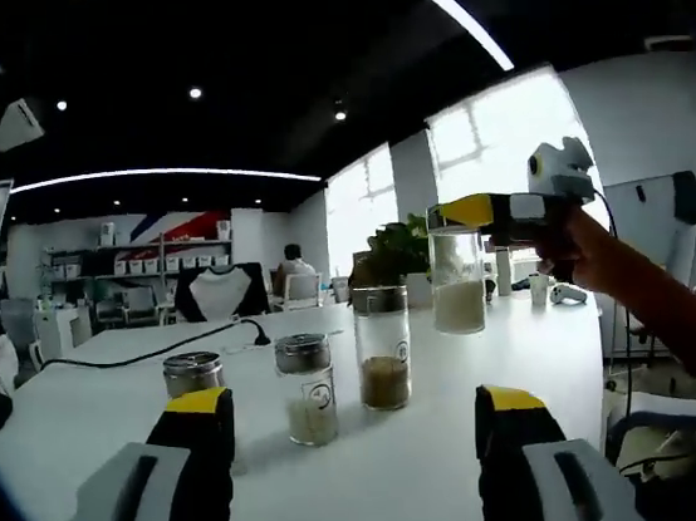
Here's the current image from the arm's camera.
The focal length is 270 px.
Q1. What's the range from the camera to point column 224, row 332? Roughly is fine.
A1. about 0.7 m

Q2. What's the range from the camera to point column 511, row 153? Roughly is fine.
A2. about 2.0 m

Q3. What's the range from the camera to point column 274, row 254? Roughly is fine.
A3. about 5.3 m

